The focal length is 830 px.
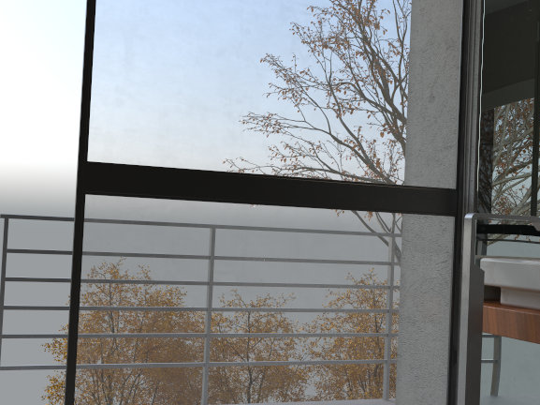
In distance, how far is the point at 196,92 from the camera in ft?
16.2

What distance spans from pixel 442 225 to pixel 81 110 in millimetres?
4919

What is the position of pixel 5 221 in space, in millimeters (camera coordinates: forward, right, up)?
(4023, -1253, -91)

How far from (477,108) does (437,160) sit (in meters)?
4.33

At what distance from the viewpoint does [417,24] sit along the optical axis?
7316mm

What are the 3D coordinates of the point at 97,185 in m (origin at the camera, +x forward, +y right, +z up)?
(2.40, -0.49, 0.05)

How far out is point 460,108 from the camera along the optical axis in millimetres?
2798

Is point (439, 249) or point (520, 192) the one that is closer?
point (520, 192)

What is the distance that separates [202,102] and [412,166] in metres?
2.89

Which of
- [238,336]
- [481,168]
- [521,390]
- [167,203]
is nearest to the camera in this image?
[521,390]

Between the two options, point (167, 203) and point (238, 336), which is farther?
point (238, 336)

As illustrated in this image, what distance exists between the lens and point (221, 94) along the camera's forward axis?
4.87 meters

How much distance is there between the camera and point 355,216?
188 inches

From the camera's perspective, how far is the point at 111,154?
4.90 metres

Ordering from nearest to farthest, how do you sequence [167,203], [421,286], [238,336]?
1. [167,203]
2. [421,286]
3. [238,336]

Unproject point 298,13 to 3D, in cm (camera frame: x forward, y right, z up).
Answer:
(502, 17, 114)

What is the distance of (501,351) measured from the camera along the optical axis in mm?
2556

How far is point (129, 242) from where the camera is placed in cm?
485

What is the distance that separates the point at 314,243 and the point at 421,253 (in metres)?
2.46

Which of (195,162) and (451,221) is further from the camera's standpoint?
(451,221)

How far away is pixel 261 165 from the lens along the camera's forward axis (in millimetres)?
4890

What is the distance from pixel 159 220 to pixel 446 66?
3420 mm

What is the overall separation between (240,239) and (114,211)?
767 mm
